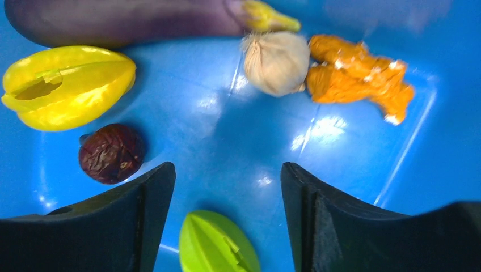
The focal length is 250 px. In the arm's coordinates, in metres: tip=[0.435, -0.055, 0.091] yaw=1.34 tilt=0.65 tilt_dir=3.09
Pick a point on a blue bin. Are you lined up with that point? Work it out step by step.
Blue bin: at (219, 128)
Where the gripper would land, going straight down: (240, 138)
Offset right in the image ≈ -0.020 m
Offset up in the image ≈ 0.009 m
Image right, in the arm's axes = (cos(yaw), sin(yaw)) = (cos(1.34), sin(1.34)) = (0.229, 0.973)
Image up, in the arm's axes = (-sin(yaw), cos(yaw)) = (-0.973, 0.229)
Move = offset right * image right + offset up * image up = -0.020 * (0.229, 0.973) + 0.009 * (-0.973, 0.229) = (-0.013, -0.017) m
Goal = tip + move = (0.435, -0.055) + (-0.013, -0.017) = (0.422, -0.072) m
Length of the move = sqrt((-0.013)^2 + (-0.017)^2) = 0.021 m
Lined up (within 0.02 m)? 0.021 >= 0.02, so no
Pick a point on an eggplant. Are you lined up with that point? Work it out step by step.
Eggplant: at (105, 24)
Where the gripper would land, going straight down: (240, 138)
Offset right in the image ≈ -0.086 m
Offset up in the image ≈ 0.088 m
Image right, in the arm's axes = (cos(yaw), sin(yaw)) = (cos(1.34), sin(1.34)) = (0.229, 0.973)
Image up, in the arm's axes = (-sin(yaw), cos(yaw)) = (-0.973, 0.229)
Move = offset right * image right + offset up * image up = -0.086 * (0.229, 0.973) + 0.088 * (-0.973, 0.229) = (-0.105, -0.064) m
Goal = tip + move = (0.435, -0.055) + (-0.105, -0.064) = (0.330, -0.119) m
Length of the move = sqrt((-0.105)^2 + (-0.064)^2) = 0.123 m
Lined up (within 0.02 m)? 0.123 >= 0.02, so no
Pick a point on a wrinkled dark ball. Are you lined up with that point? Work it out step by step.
Wrinkled dark ball: at (112, 149)
Where the gripper would land, going straight down: (240, 138)
Offset right in the image ≈ -0.094 m
Offset up in the image ≈ -0.001 m
Image right, in the arm's axes = (cos(yaw), sin(yaw)) = (cos(1.34), sin(1.34)) = (0.229, 0.973)
Image up, in the arm's axes = (-sin(yaw), cos(yaw)) = (-0.973, 0.229)
Move = offset right * image right + offset up * image up = -0.094 * (0.229, 0.973) + (-0.001) * (-0.973, 0.229) = (-0.021, -0.092) m
Goal = tip + move = (0.435, -0.055) + (-0.021, -0.092) = (0.414, -0.147) m
Length of the move = sqrt((-0.021)^2 + (-0.092)^2) = 0.094 m
Lined up (within 0.02 m)? 0.094 >= 0.02, so no
